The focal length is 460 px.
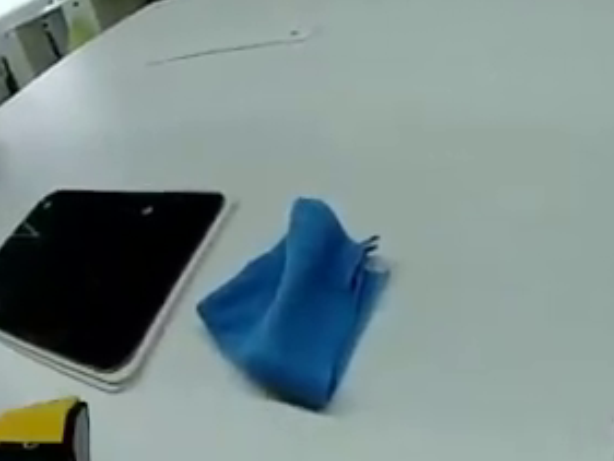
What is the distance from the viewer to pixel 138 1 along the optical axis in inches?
153.61

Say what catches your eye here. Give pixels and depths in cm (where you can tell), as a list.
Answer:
- crumpled cloth [300,300]: 22.1 cm
- mirror [97,278]

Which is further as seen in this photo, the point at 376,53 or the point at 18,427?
the point at 376,53

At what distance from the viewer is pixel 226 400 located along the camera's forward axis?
0.21 meters

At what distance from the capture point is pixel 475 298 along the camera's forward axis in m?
0.23

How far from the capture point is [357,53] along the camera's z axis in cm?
49.9

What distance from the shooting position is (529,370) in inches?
7.34

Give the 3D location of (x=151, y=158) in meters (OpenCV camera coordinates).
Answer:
(-0.148, -0.067, 0.417)

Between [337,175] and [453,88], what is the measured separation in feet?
0.51

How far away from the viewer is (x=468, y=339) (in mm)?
207

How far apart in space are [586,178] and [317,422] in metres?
0.23

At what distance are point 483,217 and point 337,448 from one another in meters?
0.16

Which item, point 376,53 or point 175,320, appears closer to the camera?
point 175,320

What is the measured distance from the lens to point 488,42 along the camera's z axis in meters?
0.46

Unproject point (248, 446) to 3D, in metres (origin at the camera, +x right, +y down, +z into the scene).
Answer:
(-0.027, 0.099, 0.192)

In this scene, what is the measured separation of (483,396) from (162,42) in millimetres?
788

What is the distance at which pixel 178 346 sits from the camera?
243 millimetres
